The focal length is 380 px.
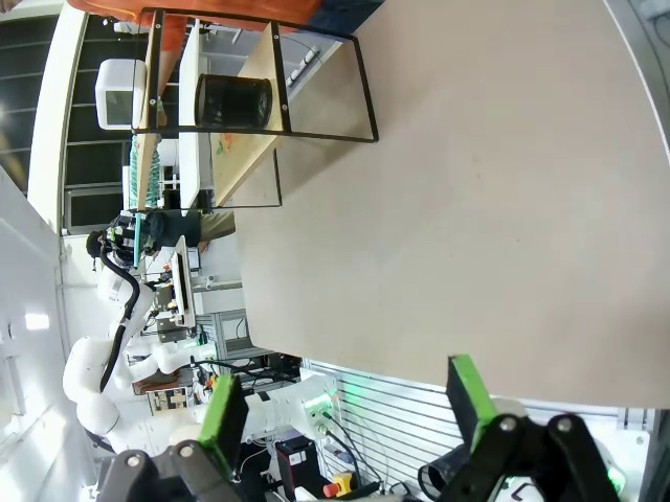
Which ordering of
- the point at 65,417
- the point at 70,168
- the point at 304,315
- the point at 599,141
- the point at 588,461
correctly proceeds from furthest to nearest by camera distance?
the point at 70,168
the point at 65,417
the point at 304,315
the point at 599,141
the point at 588,461

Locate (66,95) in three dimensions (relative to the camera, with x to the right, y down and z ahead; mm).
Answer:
(-4090, -2473, 4312)

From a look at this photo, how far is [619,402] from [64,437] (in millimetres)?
5373

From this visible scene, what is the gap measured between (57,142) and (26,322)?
9.219 feet

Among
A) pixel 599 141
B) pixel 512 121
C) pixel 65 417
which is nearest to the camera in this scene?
pixel 599 141

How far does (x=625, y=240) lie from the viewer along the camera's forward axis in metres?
0.274

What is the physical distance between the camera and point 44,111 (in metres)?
4.128

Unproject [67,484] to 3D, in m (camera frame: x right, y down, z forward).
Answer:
(-3.188, 2.696, 3.066)

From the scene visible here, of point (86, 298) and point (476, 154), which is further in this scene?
point (86, 298)

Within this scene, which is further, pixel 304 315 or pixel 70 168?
pixel 70 168

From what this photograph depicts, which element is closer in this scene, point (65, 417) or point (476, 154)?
point (476, 154)

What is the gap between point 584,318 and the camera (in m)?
0.316

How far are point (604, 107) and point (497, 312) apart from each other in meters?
0.257

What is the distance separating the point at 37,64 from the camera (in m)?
3.950

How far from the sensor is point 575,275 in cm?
32.4

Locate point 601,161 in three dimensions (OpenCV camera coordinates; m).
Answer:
(0.250, -0.091, 0.285)

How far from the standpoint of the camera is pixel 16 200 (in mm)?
2803

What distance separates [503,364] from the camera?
0.408 m

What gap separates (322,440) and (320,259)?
2.083 feet

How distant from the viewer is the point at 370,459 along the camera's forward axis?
92.3 cm

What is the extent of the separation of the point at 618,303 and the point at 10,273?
417.9 cm

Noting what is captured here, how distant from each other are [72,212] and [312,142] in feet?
18.040

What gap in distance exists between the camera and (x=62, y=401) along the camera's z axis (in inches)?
149.79
